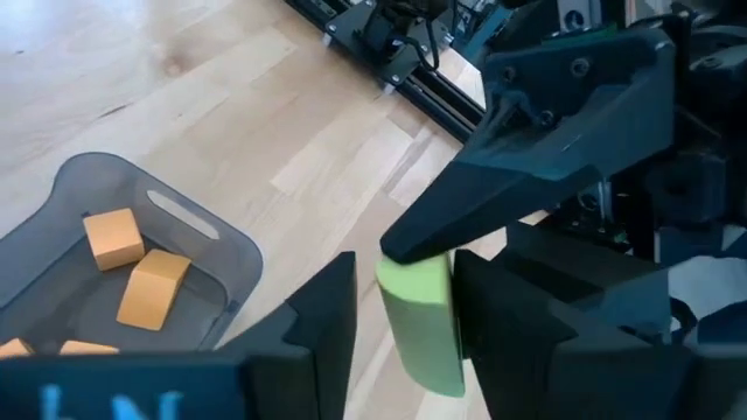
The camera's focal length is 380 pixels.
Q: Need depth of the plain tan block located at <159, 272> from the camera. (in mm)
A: 273 mm
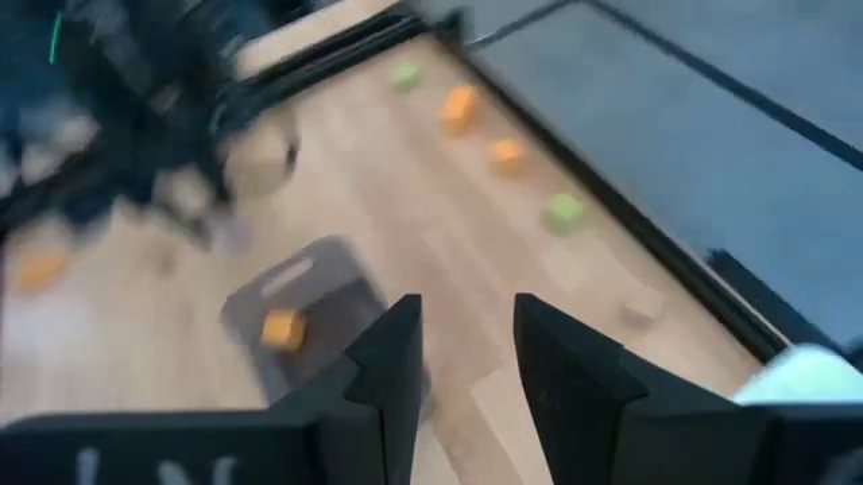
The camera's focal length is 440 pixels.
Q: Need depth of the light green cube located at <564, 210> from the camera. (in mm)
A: 482 mm
